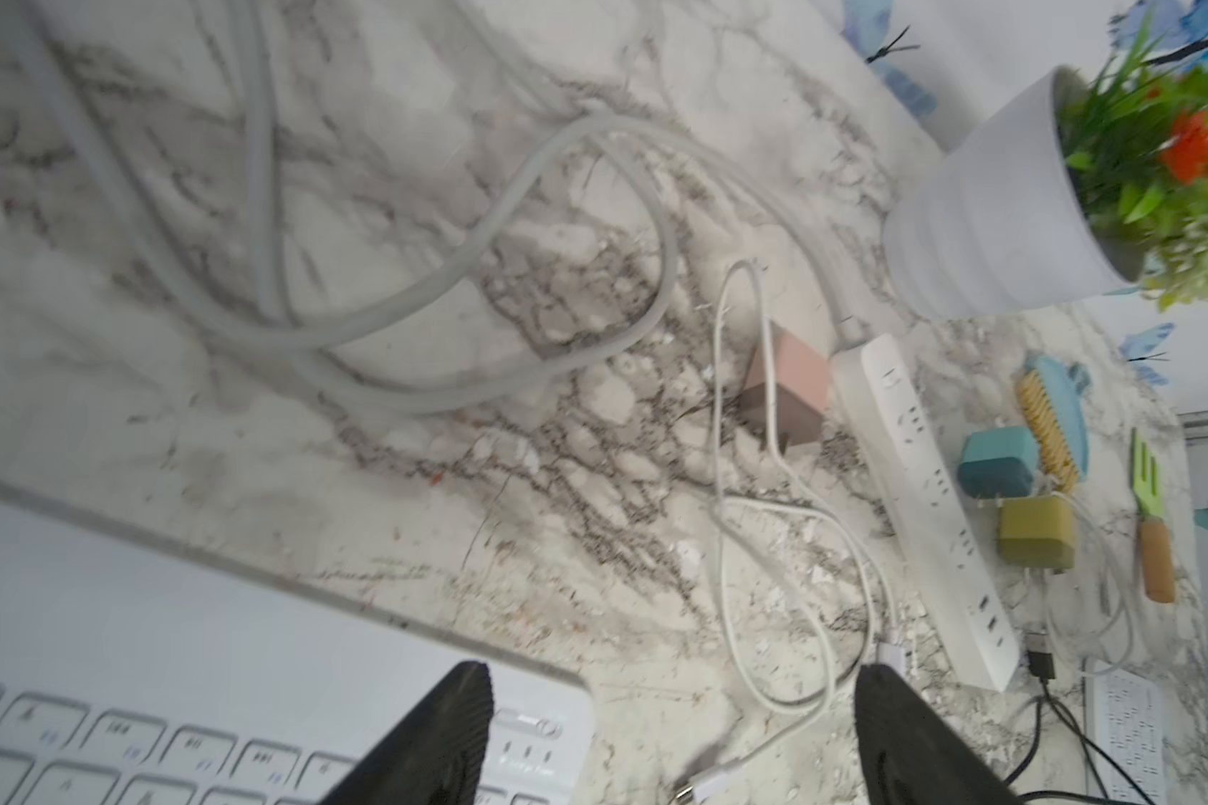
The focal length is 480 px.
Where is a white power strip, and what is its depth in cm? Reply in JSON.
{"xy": [874, 374], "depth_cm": 28.5}
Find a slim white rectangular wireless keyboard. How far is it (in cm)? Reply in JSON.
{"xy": [186, 697], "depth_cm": 13.7}
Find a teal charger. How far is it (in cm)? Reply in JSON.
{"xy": [999, 467], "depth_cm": 33.9}
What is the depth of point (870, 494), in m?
0.302
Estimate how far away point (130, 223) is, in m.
0.147
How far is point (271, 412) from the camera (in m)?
0.159
